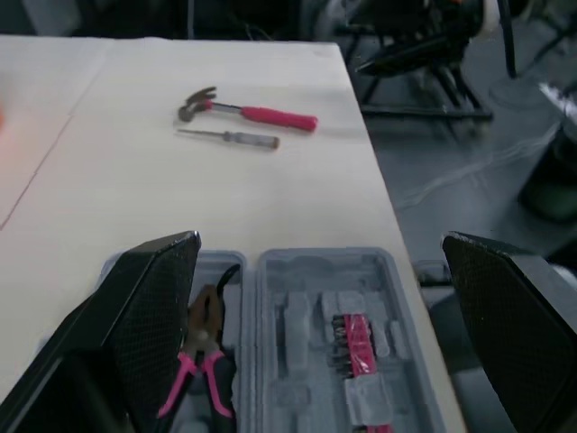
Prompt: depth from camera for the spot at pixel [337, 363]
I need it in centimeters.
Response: 26.1

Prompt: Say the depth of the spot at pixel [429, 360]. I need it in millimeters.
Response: 273

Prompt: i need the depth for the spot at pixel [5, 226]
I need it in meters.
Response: 0.340

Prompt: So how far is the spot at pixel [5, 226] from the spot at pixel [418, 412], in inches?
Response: 15.7

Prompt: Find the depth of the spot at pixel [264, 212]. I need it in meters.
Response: 0.370

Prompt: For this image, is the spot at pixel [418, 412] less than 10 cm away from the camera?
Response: No

